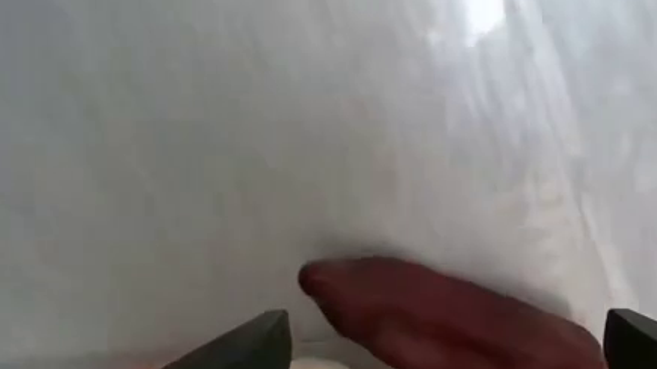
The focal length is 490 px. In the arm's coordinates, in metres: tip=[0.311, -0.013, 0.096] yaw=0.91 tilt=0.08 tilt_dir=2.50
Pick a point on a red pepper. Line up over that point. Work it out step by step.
Red pepper: at (455, 334)
Where the gripper would land: (429, 230)
Offset right in the image: about 0.008 m
Offset up in the image: about -0.032 m
Image right, in the arm's axes = (cos(yaw), sin(yaw)) = (cos(0.91), sin(0.91)) = (0.614, 0.790)
Image up, in the arm's axes = (-sin(yaw), cos(yaw)) = (-0.790, 0.614)
Move = offset right * image right + offset up * image up = 0.008 * (0.614, 0.790) + (-0.032) * (-0.790, 0.614) = (0.030, -0.013) m
Target = tip + move = (0.311, -0.013) + (0.030, -0.013) = (0.341, -0.026) m
Distance to move = sqrt(0.030^2 + (-0.013)^2) = 0.033 m
Already lined up (within 0.02 m)? 0.033 >= 0.02, so no
